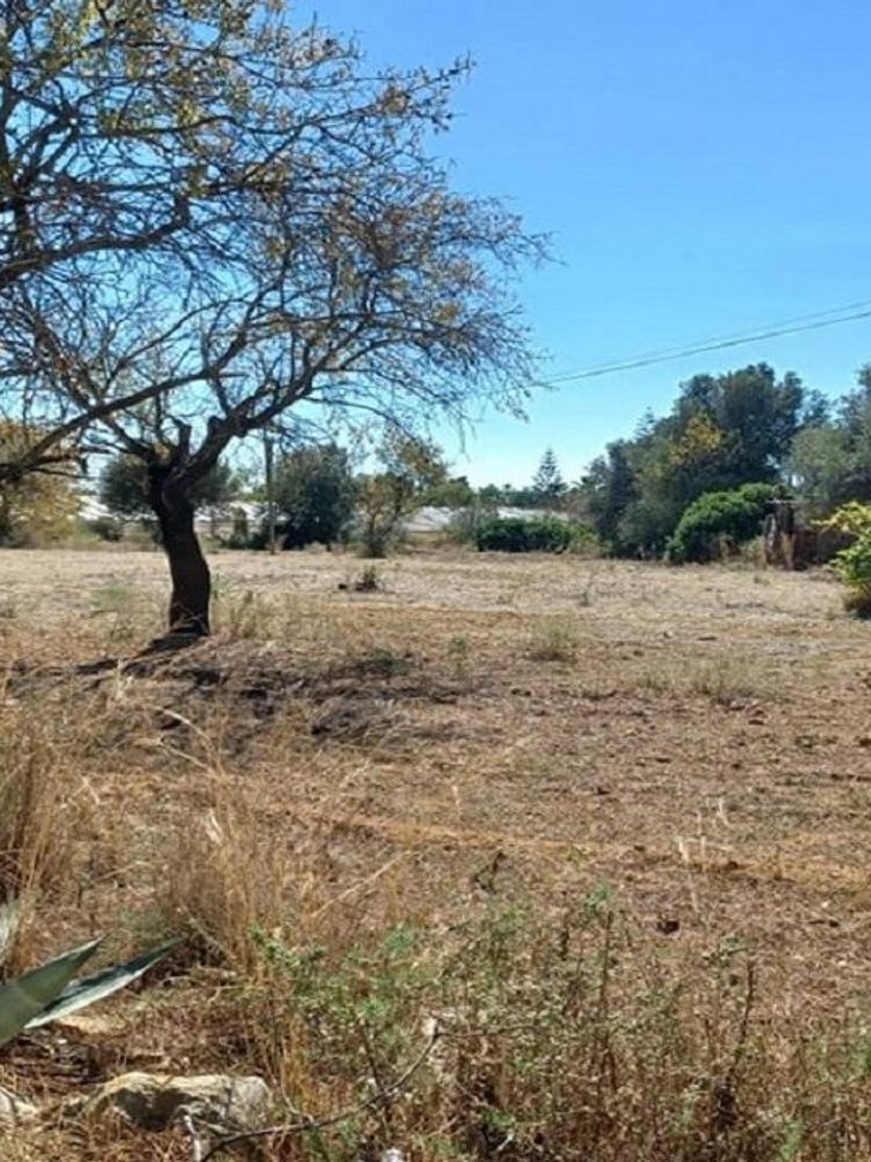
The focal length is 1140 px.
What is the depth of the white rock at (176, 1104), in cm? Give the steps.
Edge pixels: (87, 1100), (271, 1106)
Actual size ≈ 35.4 cm
Size in pixels = sqrt((271 - 87)^2 + (1106 - 1100)^2) = 184 px
Depth = focal length * actual size / size in pixels = 1140 * 35.4 / 184 = 219.3 cm
